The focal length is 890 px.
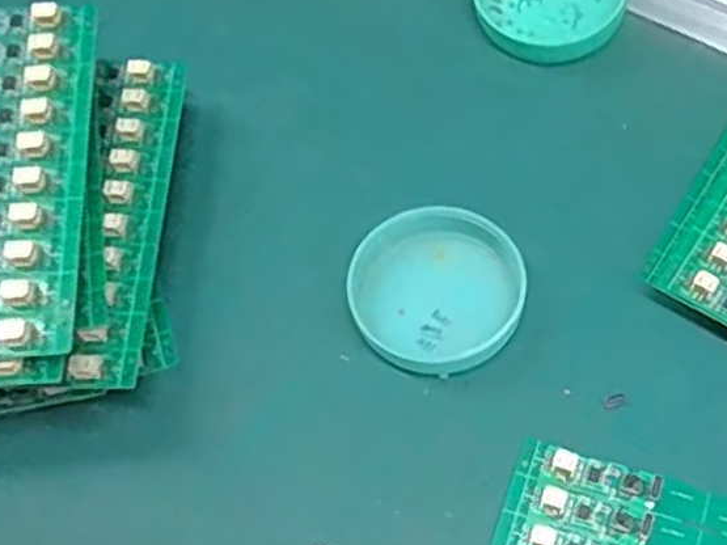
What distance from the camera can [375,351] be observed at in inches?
13.05

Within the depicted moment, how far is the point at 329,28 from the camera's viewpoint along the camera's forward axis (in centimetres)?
41.8

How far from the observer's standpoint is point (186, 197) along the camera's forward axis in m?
0.38

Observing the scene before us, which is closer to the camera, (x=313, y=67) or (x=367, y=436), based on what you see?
(x=367, y=436)

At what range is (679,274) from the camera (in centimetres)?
32.1

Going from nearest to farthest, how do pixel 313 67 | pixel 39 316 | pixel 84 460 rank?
pixel 39 316, pixel 84 460, pixel 313 67

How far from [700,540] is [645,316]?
0.287 feet

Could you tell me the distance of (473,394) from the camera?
32.2 cm

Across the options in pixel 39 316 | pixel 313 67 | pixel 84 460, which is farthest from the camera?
pixel 313 67

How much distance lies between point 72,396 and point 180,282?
0.06m

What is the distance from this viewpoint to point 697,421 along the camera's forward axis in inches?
11.95

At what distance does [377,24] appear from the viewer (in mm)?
414

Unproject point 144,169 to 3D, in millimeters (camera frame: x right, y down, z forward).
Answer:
(-78, -36, 361)

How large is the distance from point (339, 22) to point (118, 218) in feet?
0.46

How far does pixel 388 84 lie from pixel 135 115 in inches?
4.00

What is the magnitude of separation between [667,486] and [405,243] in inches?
5.32

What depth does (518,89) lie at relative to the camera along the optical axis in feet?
1.28

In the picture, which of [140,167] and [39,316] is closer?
[39,316]

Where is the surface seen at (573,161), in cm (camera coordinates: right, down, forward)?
(8.8, -4.6, 37.2)

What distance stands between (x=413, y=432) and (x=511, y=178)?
0.12 meters

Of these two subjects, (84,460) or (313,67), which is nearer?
(84,460)

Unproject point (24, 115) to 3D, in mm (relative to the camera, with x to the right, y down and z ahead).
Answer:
(-110, -50, 335)

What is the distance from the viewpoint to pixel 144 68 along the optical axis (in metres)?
0.38
